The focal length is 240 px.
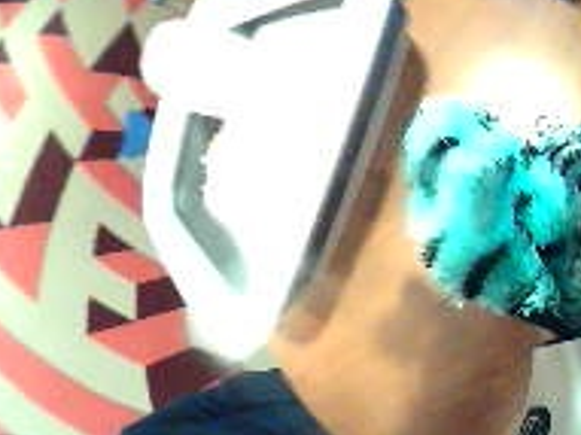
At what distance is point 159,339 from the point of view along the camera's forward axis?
3.690 ft

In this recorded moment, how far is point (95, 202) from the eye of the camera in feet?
4.595

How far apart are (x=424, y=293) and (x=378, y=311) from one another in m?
0.048

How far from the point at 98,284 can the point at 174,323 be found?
0.499 metres

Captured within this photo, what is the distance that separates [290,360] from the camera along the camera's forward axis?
286 mm

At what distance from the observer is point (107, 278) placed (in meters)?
1.173

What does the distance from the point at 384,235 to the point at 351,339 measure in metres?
0.116

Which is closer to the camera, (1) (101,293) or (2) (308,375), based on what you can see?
(2) (308,375)

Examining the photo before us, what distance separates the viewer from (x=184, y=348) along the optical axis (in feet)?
3.823

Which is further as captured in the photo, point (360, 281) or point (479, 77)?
point (360, 281)

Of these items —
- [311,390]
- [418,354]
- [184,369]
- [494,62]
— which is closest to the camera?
[494,62]

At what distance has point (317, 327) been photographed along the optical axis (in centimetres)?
25.2

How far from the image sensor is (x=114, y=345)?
37.12 inches

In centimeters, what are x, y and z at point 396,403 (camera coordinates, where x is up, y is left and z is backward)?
(-19.1, -10.3, -18.7)

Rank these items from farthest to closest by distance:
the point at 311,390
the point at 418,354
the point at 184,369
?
the point at 184,369 → the point at 311,390 → the point at 418,354

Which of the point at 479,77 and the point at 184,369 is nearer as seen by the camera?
the point at 479,77

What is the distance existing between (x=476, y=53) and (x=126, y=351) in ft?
5.014

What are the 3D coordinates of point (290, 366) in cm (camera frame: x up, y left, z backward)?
(-20.0, 0.3, -28.6)

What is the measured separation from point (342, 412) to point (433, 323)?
0.168 metres

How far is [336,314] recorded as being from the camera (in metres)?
0.236

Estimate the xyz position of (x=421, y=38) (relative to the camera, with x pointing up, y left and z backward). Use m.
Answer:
(0.169, -0.120, -0.164)

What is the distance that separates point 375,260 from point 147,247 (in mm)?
1680

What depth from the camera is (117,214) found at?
1484 mm
